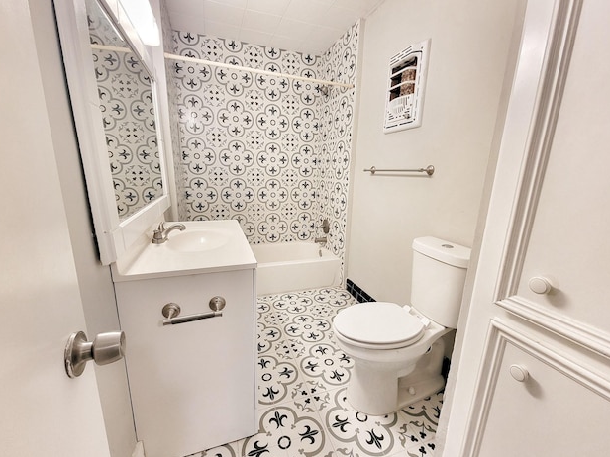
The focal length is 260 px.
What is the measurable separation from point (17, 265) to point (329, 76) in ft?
8.95

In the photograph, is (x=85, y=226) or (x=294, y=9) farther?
(x=294, y=9)

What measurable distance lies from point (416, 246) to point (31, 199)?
4.47 feet

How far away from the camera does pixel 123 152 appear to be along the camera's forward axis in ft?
3.17

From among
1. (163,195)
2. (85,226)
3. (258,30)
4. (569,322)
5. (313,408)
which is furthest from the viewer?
(258,30)

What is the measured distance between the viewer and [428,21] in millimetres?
1407

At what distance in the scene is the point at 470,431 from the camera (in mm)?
687

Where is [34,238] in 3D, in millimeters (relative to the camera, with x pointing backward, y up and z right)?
(-294, -12, -309)

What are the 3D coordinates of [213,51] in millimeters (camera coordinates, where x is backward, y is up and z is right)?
(-2313, 1582, -820)

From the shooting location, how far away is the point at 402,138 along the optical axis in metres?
1.62

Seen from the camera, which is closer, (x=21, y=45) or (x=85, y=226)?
(x=21, y=45)

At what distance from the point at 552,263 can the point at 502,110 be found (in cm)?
36

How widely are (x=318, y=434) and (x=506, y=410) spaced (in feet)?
2.78

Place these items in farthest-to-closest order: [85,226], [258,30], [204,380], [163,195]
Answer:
[258,30] > [163,195] > [204,380] > [85,226]

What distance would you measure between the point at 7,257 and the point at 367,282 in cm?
206

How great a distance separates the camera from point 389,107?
1.71m

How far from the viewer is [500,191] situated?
575 mm

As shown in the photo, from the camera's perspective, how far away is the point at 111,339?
372mm

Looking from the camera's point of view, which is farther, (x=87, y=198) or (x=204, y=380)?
(x=204, y=380)

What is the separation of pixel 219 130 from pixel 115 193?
1850mm

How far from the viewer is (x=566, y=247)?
0.47 meters

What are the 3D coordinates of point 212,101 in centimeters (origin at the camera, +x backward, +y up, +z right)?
(-238, 117, -85)

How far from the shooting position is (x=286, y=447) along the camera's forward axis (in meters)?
1.09
